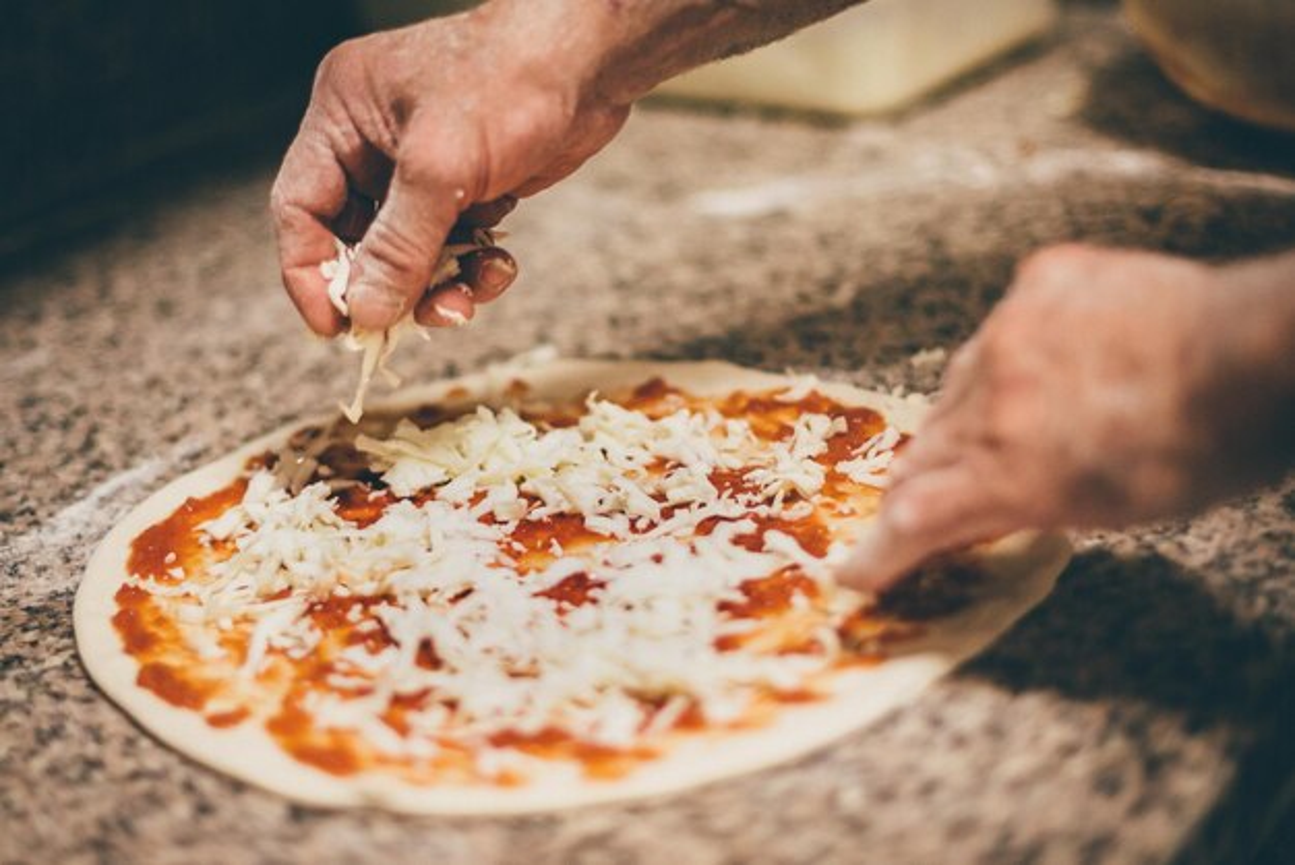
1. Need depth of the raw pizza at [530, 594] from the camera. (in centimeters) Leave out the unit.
65.7
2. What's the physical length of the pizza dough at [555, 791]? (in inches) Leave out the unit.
12.0
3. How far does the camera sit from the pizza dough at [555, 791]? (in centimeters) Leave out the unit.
58.1
